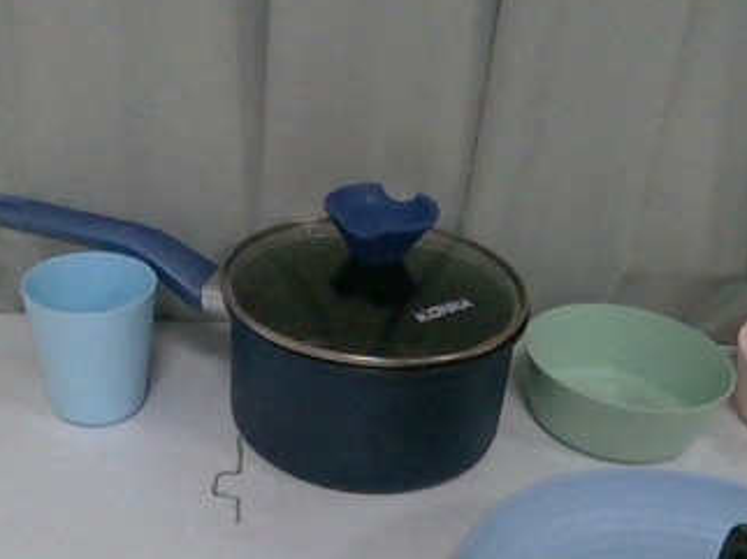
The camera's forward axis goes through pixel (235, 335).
Provide the 3D position vector of the blue cup in the camera's frame, axes x right, y up, z backward, in centimeters.

(-7.8, -2.9, -53.2)

